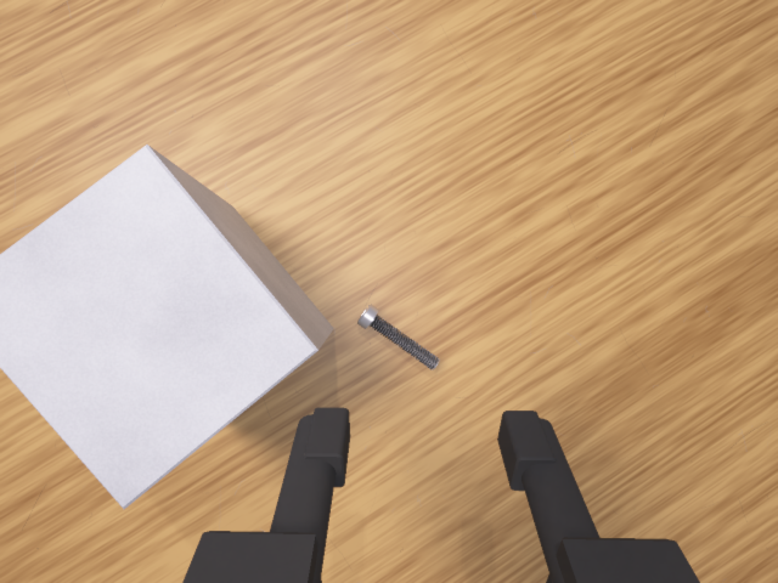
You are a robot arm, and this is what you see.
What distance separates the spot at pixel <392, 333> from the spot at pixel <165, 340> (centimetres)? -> roughly 11.0 cm
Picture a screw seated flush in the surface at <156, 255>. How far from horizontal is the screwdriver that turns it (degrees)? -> roughly 90 deg
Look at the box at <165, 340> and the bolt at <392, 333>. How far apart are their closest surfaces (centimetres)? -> roughly 1.3 cm
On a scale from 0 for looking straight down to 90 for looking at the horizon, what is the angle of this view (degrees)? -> roughly 4 deg
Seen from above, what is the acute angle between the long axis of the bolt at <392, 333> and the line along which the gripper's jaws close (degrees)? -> roughly 35 deg
